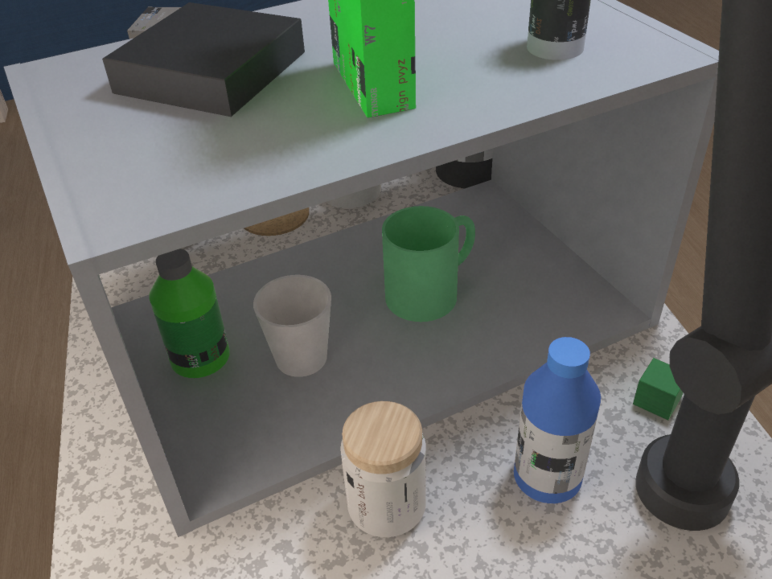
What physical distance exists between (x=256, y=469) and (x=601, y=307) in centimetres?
39.2

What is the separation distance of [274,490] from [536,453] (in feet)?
0.74

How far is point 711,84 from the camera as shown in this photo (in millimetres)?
623

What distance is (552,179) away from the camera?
2.864ft

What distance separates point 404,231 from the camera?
0.81 metres

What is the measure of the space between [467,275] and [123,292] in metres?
0.39

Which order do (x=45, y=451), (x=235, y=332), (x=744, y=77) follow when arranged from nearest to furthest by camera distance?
(x=744, y=77) → (x=235, y=332) → (x=45, y=451)

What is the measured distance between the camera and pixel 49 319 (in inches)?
82.24

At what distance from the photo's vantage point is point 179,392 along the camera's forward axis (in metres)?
0.74

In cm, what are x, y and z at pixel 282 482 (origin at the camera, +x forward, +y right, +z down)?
(66.6, -8.9, 16.7)

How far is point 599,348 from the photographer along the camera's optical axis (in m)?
0.78

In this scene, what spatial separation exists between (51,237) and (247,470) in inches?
76.62

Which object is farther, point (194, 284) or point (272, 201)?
point (194, 284)

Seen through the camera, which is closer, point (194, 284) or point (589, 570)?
point (589, 570)

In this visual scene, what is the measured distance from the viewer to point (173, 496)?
609mm

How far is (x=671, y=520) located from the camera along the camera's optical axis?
62.6 centimetres

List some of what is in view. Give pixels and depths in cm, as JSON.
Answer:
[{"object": "bottle", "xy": [556, 424], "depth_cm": 58.4}, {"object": "cup", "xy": [293, 308], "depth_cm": 76.5}]

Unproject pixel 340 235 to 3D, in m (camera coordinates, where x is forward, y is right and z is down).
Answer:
(0.921, -0.054, -0.065)
